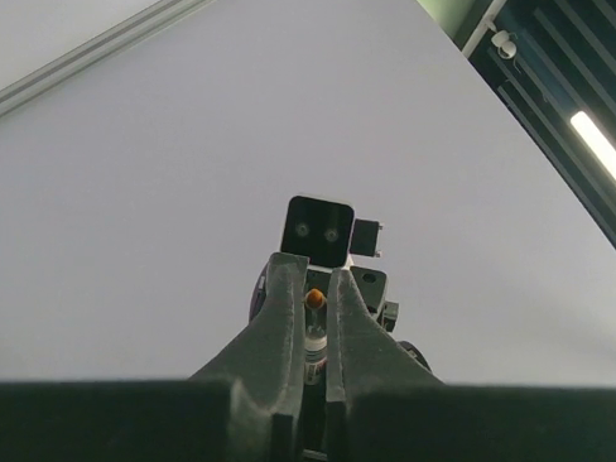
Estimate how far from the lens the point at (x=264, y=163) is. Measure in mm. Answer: 892 millimeters.
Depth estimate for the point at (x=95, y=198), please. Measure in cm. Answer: 87.6 centimeters.
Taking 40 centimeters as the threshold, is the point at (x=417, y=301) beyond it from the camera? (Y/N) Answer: Y.
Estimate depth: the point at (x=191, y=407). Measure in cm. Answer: 3.3 centimeters.
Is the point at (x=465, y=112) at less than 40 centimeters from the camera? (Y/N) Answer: N.
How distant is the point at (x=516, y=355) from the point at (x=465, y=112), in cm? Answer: 40.7 centimeters.
